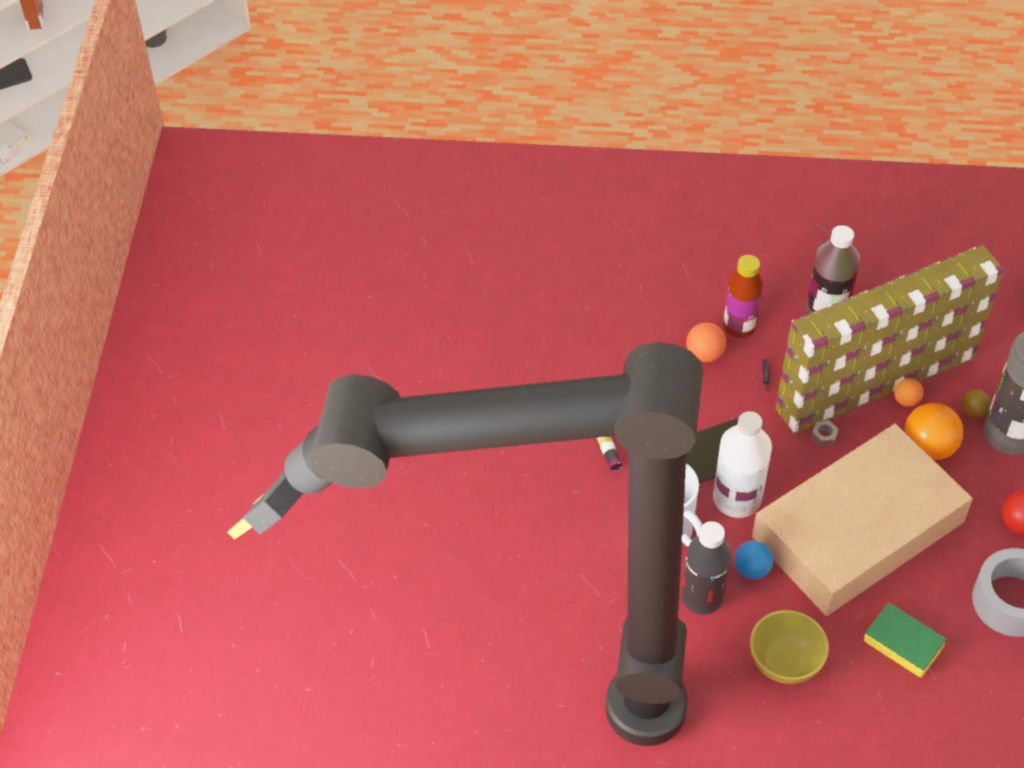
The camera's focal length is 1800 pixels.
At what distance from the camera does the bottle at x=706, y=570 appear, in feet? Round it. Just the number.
7
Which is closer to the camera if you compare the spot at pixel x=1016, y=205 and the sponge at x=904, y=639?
sponge at x=904, y=639
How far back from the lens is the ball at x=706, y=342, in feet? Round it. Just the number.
8
